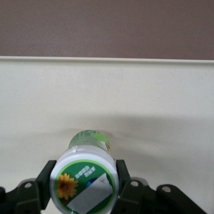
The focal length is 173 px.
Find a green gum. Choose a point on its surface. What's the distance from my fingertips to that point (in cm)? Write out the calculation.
Where the fingertips would meet: at (86, 166), depth ≈ 15.5 cm
Green gum: at (85, 178), depth ≈ 12.4 cm
Ahead = object depth − fingertip depth = 12.4 − 15.5 = -3.1 cm
Right of the fingertips ≈ 0.1 cm
Down from the fingertips ≈ -0.2 cm
Straight-line distance = √(ahead² + right² + down²) = √((-3.1)² + 0.1² + (-0.2)²) = 3.1 cm
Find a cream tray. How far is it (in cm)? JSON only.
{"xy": [153, 102], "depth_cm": 22.6}
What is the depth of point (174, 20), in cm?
21.6
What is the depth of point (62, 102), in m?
0.231
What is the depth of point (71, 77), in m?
0.227
